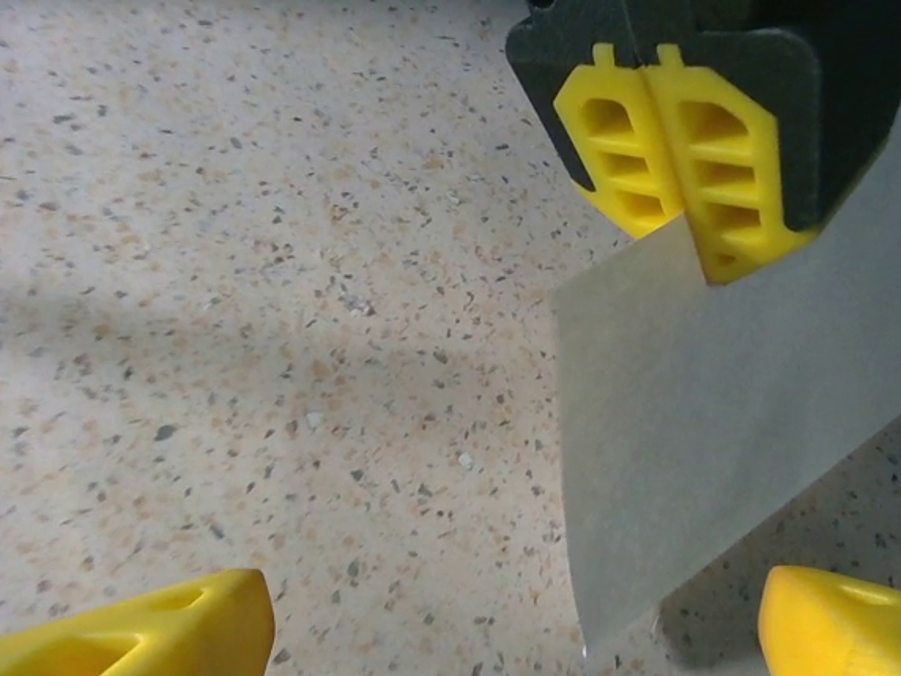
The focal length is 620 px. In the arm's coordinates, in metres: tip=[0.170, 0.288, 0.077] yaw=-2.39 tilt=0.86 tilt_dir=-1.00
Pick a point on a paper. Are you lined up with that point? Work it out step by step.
Paper: pixel (712, 401)
Going straight down, the gripper lands at: (460, 608)
Gap right in the picture ≈ 0.054 m
Gap up in the picture ≈ 0.044 m
Picture right, in the arm's axes = (cos(yaw), sin(yaw)) = (cos(-2.39), sin(-2.39)) = (-0.731, -0.683)
Picture up, in the arm's axes = (-sin(yaw), cos(yaw)) = (0.683, -0.731)
Move = gap right × picture right + gap up × picture up = 0.054 × (-0.731, -0.683) + 0.044 × (0.683, -0.731) = (-0.009, -0.069) m
Target = tip + move = (0.170, 0.288) + (-0.009, -0.069) = (0.161, 0.219) m
Length of the move = √((-0.009)² + (-0.069)²) = 0.070 m
Lined up (within 0.02 m)? 0.070 ≥ 0.02, so no
